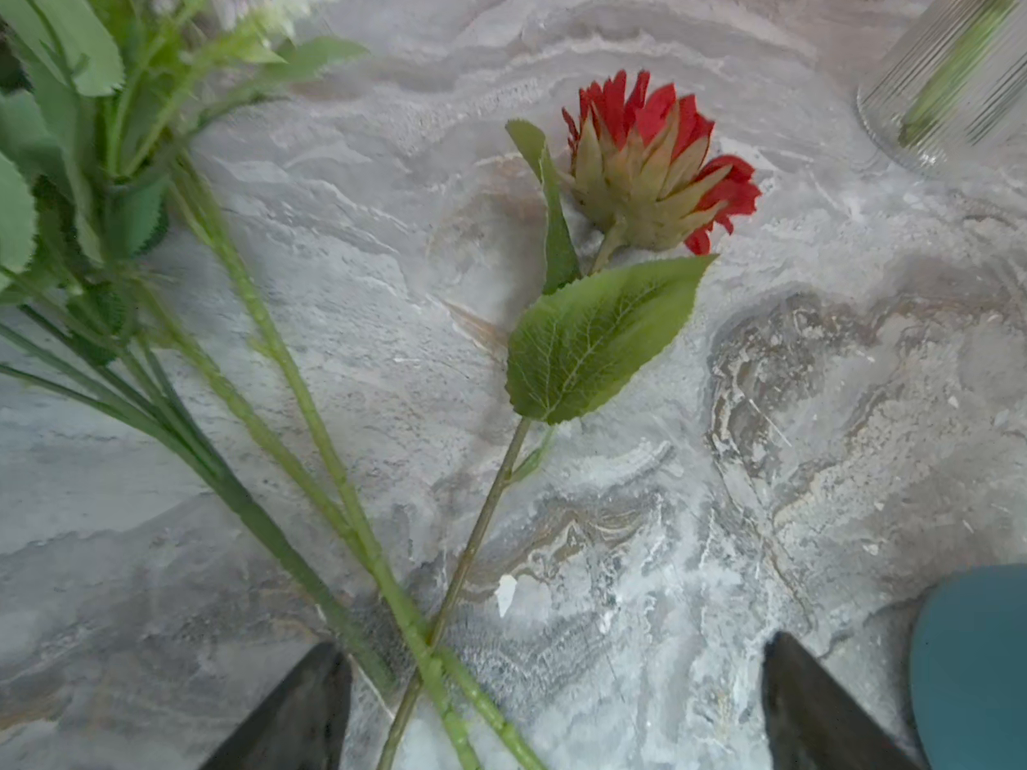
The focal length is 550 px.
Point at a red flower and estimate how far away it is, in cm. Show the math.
Pixel: (646, 185)
Edge pixels: (589, 217), (707, 118)
Size in the image = sqrt((707 - 589)^2 + (217 - 118)^2) = 154 px
True size ≈ 6.1 cm
Depth = focal length * true size / size in the image = 550 * 6.1 / 154 = 21.8 cm
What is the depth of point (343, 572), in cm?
19.1
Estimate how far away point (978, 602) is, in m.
0.201
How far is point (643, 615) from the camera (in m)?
0.205
